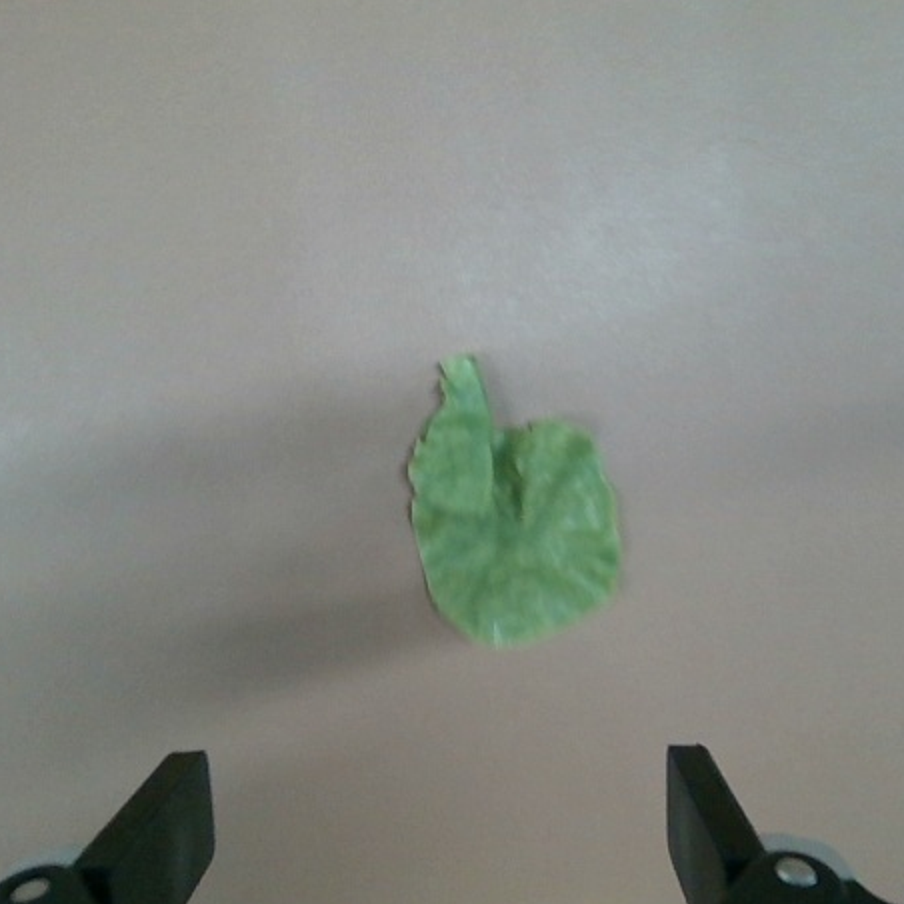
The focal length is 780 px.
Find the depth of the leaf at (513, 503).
The distance between the camera and the leaf at (513, 503) comes out to 40.3 centimeters.
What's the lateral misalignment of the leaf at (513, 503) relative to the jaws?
The lateral offset of the leaf at (513, 503) from the gripper fingertips is 2.4 centimeters right.
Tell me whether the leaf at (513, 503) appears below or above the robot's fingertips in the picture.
The leaf at (513, 503) appears above the robot's fingertips in the picture.
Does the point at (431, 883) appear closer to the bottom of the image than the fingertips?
Yes.
